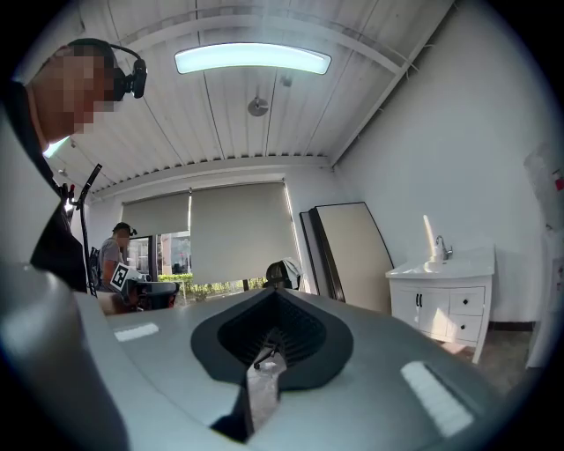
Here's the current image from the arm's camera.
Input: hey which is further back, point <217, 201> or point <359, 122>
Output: Point <217, 201>.
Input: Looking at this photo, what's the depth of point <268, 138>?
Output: Approximately 1.95 m.
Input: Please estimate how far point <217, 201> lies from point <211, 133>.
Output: Approximately 1.15 m.
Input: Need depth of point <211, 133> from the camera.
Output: Approximately 1.62 m.
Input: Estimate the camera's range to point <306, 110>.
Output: Approximately 1.51 m.
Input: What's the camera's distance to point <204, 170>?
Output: Approximately 2.12 m.
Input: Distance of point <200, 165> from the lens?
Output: Approximately 2.13 m.
